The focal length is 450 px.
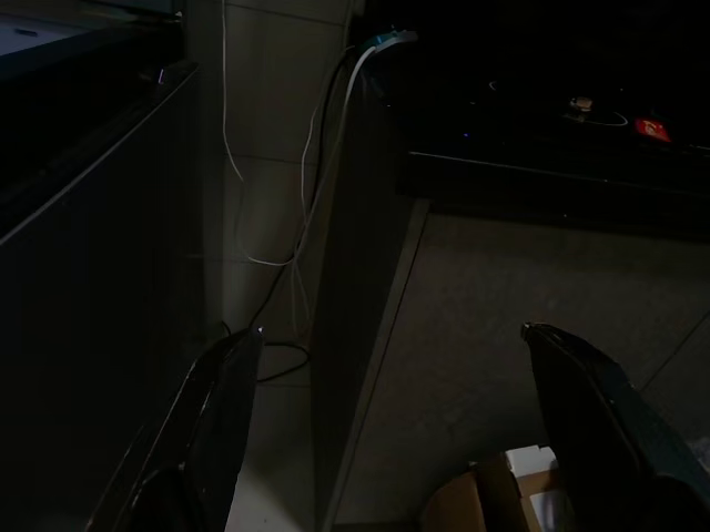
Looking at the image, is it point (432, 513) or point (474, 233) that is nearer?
point (474, 233)

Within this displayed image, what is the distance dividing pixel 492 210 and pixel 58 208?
0.337 m

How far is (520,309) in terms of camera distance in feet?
1.616

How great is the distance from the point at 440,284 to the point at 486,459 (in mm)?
355

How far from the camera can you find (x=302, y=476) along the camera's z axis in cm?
91.5

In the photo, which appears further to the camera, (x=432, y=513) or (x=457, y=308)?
(x=432, y=513)

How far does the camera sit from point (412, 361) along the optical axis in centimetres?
52.5

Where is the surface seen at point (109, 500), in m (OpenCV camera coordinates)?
(-0.033, 0.034, 0.062)

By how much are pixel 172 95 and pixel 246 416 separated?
1.439 feet

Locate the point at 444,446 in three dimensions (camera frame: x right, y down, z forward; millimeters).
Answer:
(131, 267, 631)

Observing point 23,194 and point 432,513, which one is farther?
point 432,513

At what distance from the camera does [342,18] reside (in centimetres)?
78.2

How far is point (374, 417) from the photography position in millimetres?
580

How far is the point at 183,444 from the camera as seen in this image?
2.68 inches

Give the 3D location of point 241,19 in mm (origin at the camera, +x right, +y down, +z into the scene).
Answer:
(-189, -409, 767)

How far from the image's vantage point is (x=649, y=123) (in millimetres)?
665

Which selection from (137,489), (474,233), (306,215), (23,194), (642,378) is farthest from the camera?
(306,215)

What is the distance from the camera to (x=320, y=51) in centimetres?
80.2

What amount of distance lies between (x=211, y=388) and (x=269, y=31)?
82.5 centimetres

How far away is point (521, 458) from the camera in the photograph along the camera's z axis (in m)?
0.607

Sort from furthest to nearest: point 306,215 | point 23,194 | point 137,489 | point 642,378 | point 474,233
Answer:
point 306,215 → point 642,378 → point 474,233 → point 23,194 → point 137,489

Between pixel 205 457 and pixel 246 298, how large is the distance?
3.439ft

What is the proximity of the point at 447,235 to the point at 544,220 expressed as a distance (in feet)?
0.309
